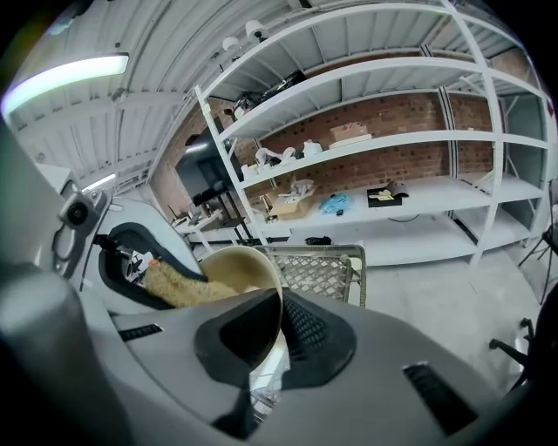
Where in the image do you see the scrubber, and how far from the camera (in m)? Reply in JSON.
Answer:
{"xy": [180, 286], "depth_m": 0.083}

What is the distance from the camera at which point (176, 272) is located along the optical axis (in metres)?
0.086

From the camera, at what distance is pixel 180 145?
1.737 m

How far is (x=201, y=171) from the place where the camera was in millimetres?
1261

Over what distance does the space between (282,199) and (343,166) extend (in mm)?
681

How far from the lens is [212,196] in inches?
55.46

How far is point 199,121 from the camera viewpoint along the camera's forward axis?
1402 mm

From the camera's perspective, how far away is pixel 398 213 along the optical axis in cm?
60.9

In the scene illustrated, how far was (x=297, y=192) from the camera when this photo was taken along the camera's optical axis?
1.099m

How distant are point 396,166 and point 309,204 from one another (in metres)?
0.880

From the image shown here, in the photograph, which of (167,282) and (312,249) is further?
(312,249)

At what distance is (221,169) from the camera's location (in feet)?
3.748

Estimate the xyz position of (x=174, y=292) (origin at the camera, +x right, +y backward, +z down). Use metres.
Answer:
(-0.084, -0.079, 0.055)

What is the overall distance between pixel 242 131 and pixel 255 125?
0.110 meters

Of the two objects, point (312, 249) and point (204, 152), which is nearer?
point (312, 249)

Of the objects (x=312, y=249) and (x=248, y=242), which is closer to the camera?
(x=312, y=249)

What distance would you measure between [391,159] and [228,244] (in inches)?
103.39

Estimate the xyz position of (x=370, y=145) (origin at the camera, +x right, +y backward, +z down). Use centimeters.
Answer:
(43.3, -52.2, -37.8)
